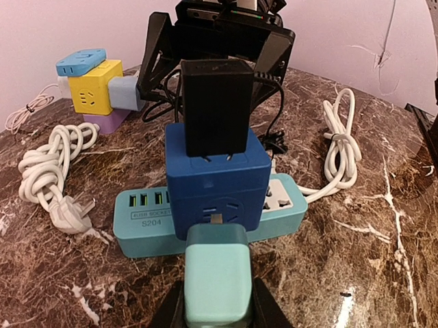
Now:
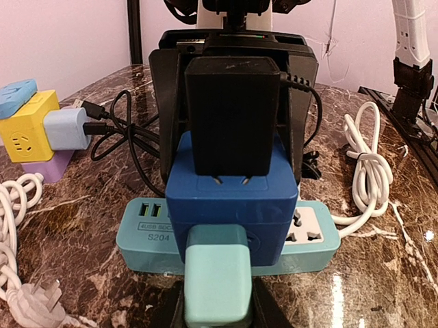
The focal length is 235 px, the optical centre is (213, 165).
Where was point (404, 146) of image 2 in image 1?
[431, 166]
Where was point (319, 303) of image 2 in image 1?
[294, 270]
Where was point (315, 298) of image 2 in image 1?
[292, 265]
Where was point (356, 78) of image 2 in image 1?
[404, 94]
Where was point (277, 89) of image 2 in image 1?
moved
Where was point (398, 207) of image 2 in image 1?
[401, 216]
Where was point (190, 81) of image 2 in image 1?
moved
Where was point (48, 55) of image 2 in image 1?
[117, 28]
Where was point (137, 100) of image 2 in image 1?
hidden
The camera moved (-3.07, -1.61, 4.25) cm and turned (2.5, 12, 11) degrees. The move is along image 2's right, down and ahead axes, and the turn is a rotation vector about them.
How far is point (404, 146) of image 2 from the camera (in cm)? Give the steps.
In image 1: (431, 166)
Lens distortion: too large to triangulate
Depth by eye ~ 32.6 cm
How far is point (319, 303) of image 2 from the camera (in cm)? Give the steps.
In image 1: (294, 270)
Lens distortion: too large to triangulate
Depth by eye ~ 13.6 cm
